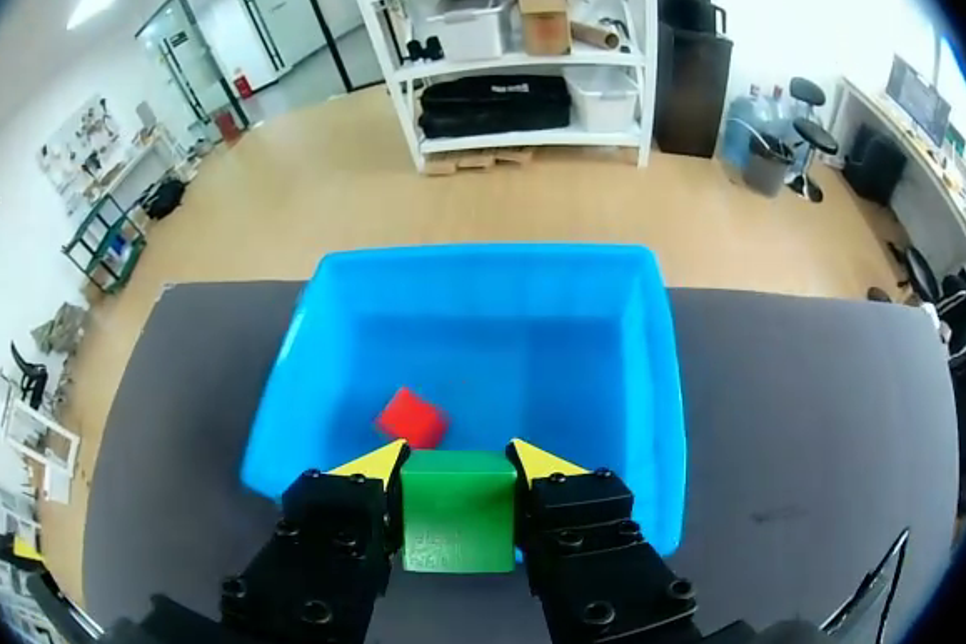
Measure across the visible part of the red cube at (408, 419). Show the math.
Actual size ≈ 3.9 cm
Edge pixels: (387, 405), (440, 440)
Size in pixels = sqrt((440 - 387)^2 + (440 - 405)^2) = 64 px
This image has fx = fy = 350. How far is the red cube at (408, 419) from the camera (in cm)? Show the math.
Distance = focal length * actual size / size in pixels = 350 * 3.9 / 64 = 21.3 cm
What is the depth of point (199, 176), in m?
2.707
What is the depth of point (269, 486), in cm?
16.2
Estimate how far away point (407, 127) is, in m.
1.474
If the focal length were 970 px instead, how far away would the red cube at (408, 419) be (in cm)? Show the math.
Distance = focal length * actual size / size in pixels = 970 * 3.9 / 64 = 59.1 cm
